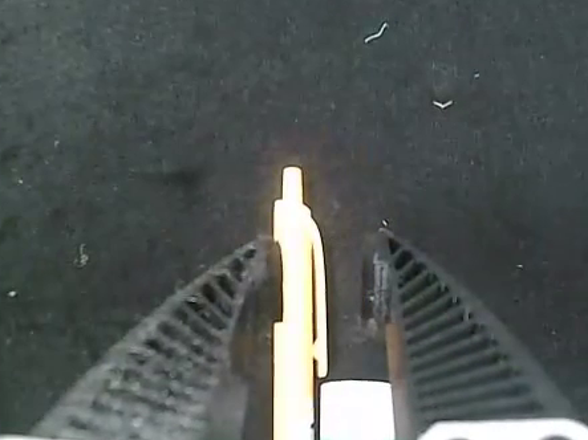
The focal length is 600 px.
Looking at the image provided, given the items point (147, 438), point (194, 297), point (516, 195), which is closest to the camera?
point (147, 438)

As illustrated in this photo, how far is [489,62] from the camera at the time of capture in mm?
184

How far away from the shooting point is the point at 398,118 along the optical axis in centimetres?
18.3

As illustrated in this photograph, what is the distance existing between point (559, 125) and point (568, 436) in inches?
4.86

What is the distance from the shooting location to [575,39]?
182 mm

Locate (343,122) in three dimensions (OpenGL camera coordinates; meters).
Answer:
(0.015, 0.030, -0.185)

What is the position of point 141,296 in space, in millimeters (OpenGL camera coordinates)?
(-44, -22, -182)

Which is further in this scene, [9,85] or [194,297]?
[9,85]

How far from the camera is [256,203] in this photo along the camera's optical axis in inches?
7.22

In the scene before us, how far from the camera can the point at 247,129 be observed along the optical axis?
188mm

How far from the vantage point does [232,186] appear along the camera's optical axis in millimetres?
185

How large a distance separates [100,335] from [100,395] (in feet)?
0.31

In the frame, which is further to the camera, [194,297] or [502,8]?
[502,8]

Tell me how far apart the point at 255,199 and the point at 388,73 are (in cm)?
5.8

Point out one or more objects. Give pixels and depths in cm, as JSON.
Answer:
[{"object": "yellow pen", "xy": [299, 320], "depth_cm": 15.6}]

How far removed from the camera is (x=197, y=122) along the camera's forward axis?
190 millimetres

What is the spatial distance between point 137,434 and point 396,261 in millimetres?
61

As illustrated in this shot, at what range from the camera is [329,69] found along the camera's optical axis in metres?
0.19
